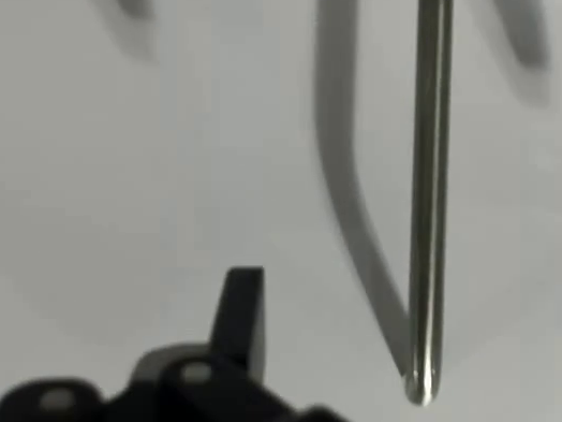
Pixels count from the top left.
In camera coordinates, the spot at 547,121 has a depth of 0.198 m.
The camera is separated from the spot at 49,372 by 0.206 m.
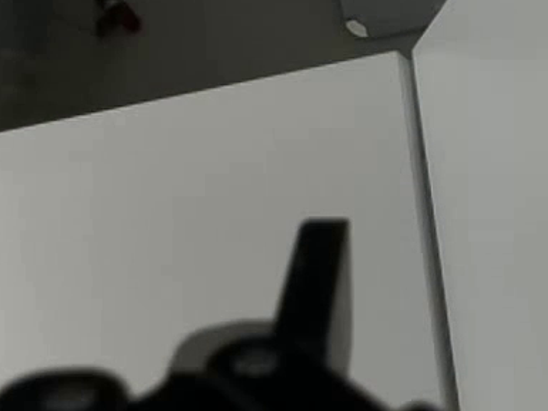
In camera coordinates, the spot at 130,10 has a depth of 0.972 m.
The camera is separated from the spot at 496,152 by 0.434 m.
